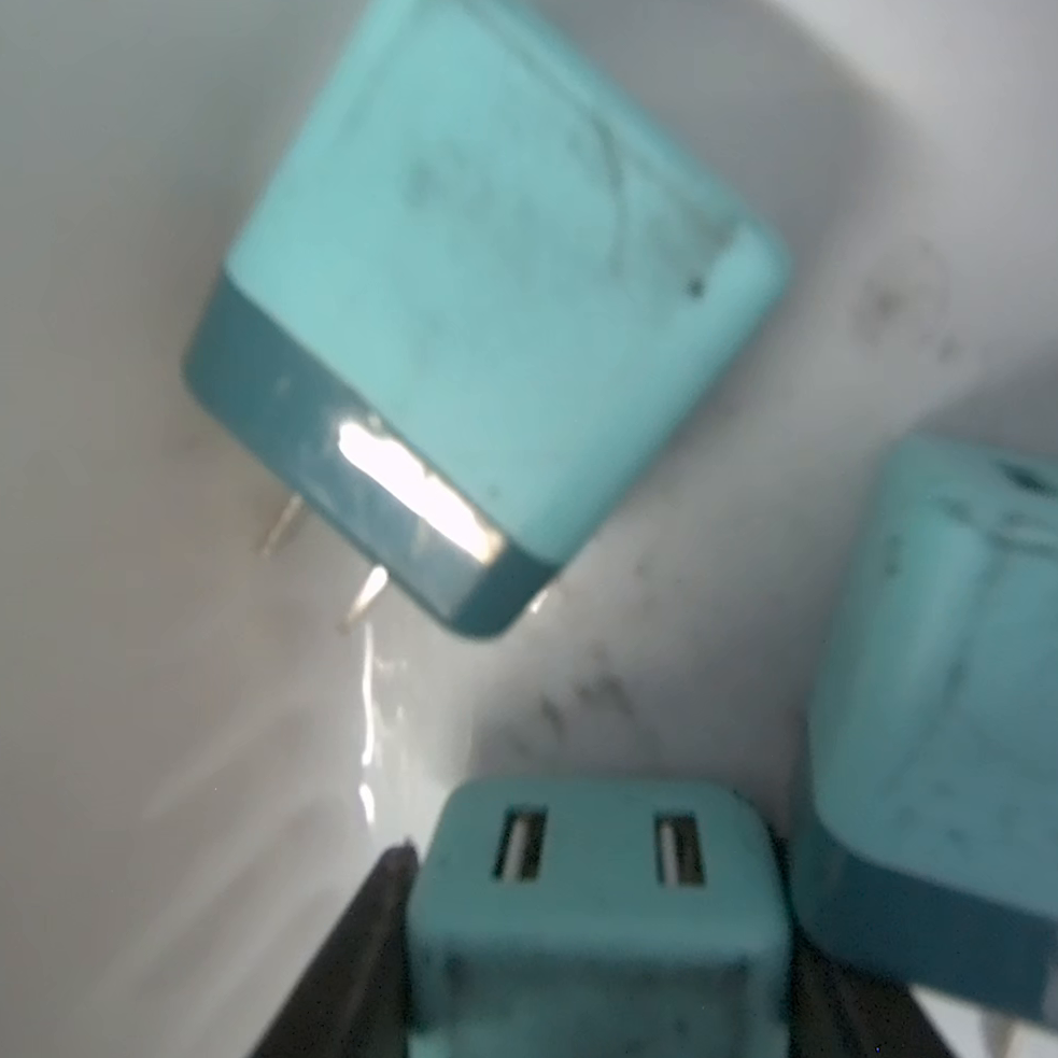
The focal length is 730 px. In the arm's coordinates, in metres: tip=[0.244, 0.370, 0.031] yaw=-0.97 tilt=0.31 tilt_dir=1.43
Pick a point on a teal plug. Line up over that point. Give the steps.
Teal plug: pixel (650, 1038)
Going straight down, the gripper lands at: (557, 894)
Offset right in the picture: about 0.015 m
Offset up in the picture: about 0.009 m, ignoring height (the point only appears below the landing spot because of the viewpoint)
Picture right, in the arm's axes = (cos(yaw), sin(yaw)) = (cos(-0.97), sin(-0.97)) = (0.565, -0.825)
Picture up, in the arm's axes = (-sin(yaw), cos(yaw)) = (0.825, 0.565)
Move = offset right * picture right + offset up * picture up = 0.015 * (0.565, -0.825) + 0.009 * (0.825, 0.565) = (0.016, -0.007) m
New position = tip + move = (0.244, 0.370) + (0.016, -0.007) = (0.260, 0.363) m
Distance to move = sqrt(0.016^2 + (-0.007)^2) = 0.017 m
Lined up already (within 0.02 m)? 0.017 < 0.02, so yes
